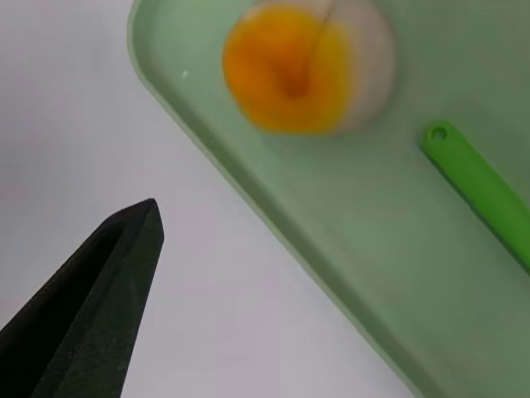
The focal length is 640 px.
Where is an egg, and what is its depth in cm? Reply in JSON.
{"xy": [310, 46], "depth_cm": 22.8}
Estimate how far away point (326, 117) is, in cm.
22.4
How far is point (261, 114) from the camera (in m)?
0.227
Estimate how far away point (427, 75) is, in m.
0.258
